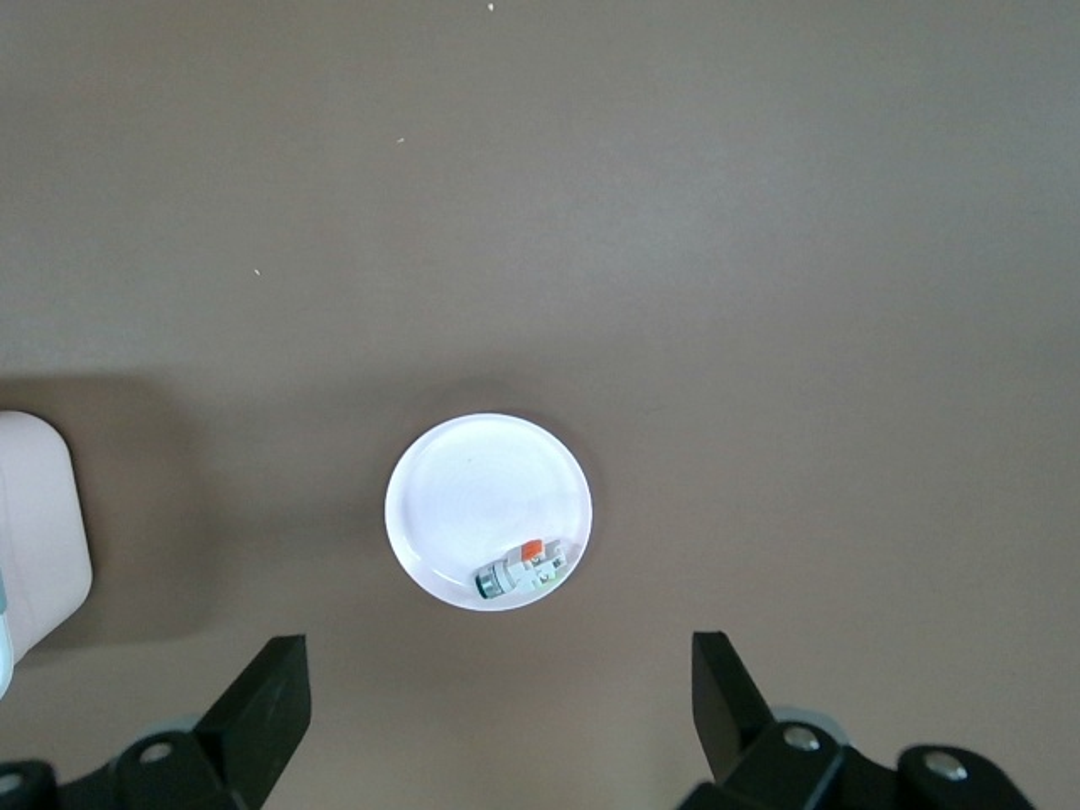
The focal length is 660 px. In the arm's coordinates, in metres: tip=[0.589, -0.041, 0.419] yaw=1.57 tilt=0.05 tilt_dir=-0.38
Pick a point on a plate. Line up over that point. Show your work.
Plate: pixel (485, 485)
Where the gripper would land: (535, 398)
Gap right in the picture: about -0.046 m
Gap up in the picture: about -0.078 m
Picture right, in the arm's axes = (cos(yaw), sin(yaw)) = (cos(1.57), sin(1.57)) = (0.001, 1.000)
Picture up, in the arm's axes = (-sin(yaw), cos(yaw)) = (-1.000, 0.001)
Move = gap right * picture right + gap up * picture up = -0.046 * (0.001, 1.000) + (-0.078) * (-1.000, 0.001) = (0.078, -0.046) m
Target = tip + move = (0.589, -0.041) + (0.078, -0.046) = (0.667, -0.087) m
Distance to move = sqrt(0.078^2 + (-0.046)^2) = 0.091 m
Lined up to begin with (within 0.02 m)? 0.091 >= 0.02, so no
